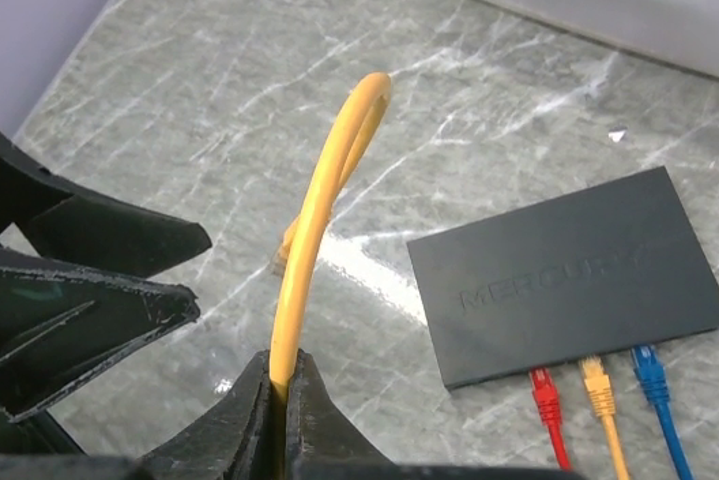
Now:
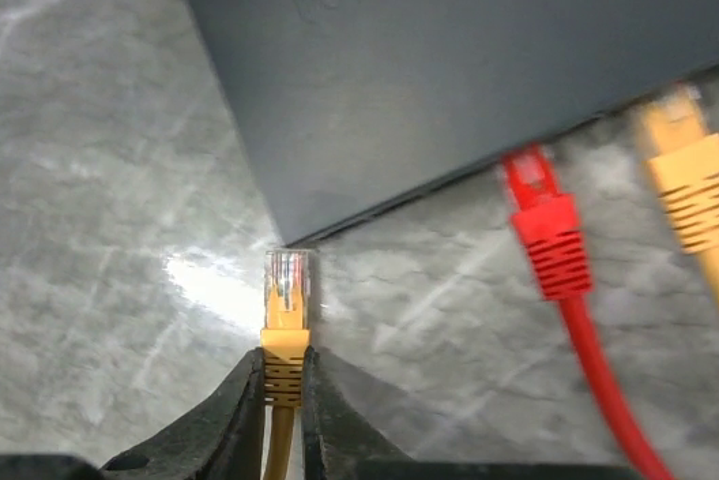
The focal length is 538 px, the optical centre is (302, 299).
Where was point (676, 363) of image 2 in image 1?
[595, 464]
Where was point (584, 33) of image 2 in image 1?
[562, 333]
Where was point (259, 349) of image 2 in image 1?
moved
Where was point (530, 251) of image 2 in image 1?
[538, 405]
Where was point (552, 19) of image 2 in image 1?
[552, 326]
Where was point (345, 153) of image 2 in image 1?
[473, 354]
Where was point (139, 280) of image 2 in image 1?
[364, 387]
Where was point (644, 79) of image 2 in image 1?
[580, 352]
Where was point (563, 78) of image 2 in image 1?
[554, 346]
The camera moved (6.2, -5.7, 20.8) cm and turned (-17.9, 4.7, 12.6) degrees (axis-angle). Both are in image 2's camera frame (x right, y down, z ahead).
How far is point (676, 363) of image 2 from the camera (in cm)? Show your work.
Same point in image 1: (595, 464)
Lens distortion: small
Without the rotation = (595, 464) rotated by (17.9, -4.7, -12.6) degrees = (542, 231)
Parallax in x = 542 - 676 = -134 px
Pixels from centre = 542 - 302 = 240 px
Depth = (focal length * move right - pixels from centre * move ahead) / parallax = (538 * 6.2 - 240 * 20.8) / (-134) = (3335.6 - 4992) / (-134) = -1656.4 / (-134) = 12.4 cm
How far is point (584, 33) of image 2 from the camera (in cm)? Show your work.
Same point in image 1: (562, 333)
Lens distortion: small
Without the rotation = (562, 333) rotated by (17.9, -4.7, -12.6) degrees = (502, 111)
Parallax in x = 502 - 584 = -82 px
Pixels from centre = 502 - 302 = 200 px
Depth = (focal length * move right - pixels from centre * move ahead) / parallax = (538 * 6.2 - 200 * 20.8) / (-82) = (3335.6 - 4160) / (-82) = -824.4 / (-82) = 10.1 cm
